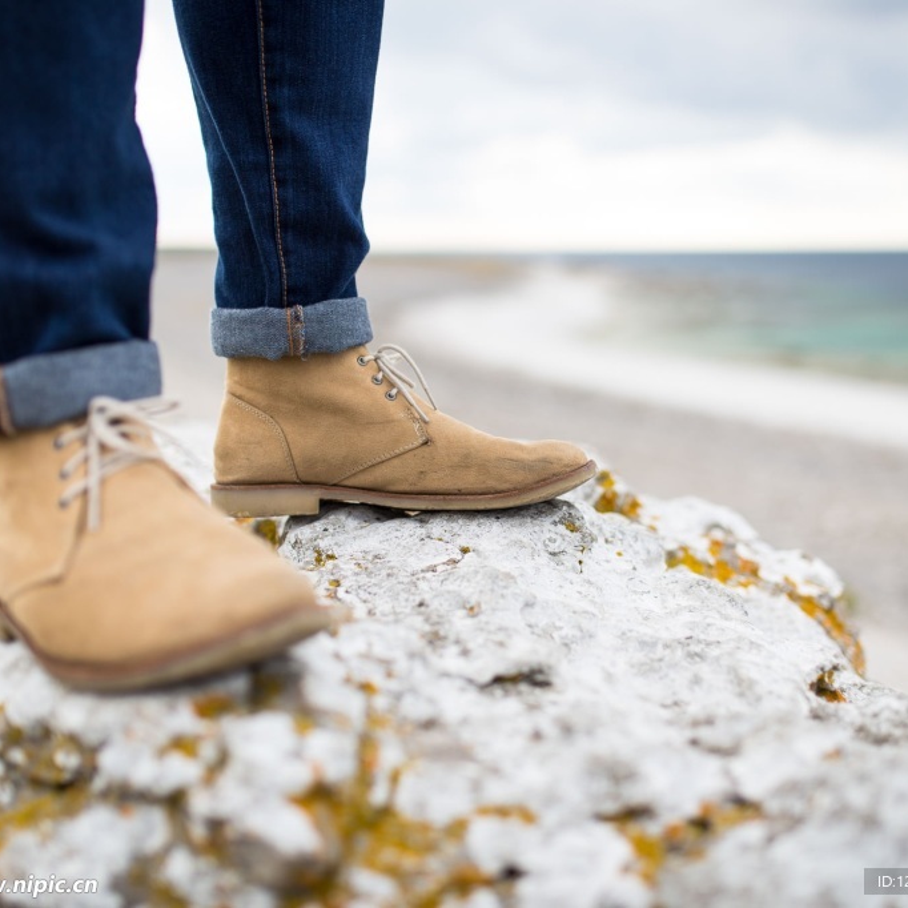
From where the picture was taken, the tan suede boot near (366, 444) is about 85 cm away.
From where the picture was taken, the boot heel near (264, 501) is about 87 cm away.
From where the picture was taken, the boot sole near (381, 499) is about 87 cm away.
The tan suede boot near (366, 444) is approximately 12 cm in width.
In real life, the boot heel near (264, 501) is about 9 cm long.
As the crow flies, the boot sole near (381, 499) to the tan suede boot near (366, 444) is 5 cm.
